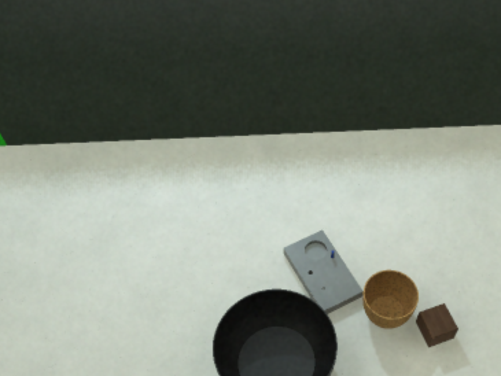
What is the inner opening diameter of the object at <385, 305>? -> Around 75 mm
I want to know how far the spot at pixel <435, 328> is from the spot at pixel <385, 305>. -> Around 90 mm
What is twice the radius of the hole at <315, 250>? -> Around 35 mm
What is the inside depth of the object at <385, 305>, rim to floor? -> Around 58 mm
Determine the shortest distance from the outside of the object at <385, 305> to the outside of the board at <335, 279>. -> Around 9 mm
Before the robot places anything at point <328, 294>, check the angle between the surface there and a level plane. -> Around 1 degree
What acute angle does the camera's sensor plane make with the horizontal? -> Around 36 degrees
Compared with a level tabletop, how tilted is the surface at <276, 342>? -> Around 0 degrees
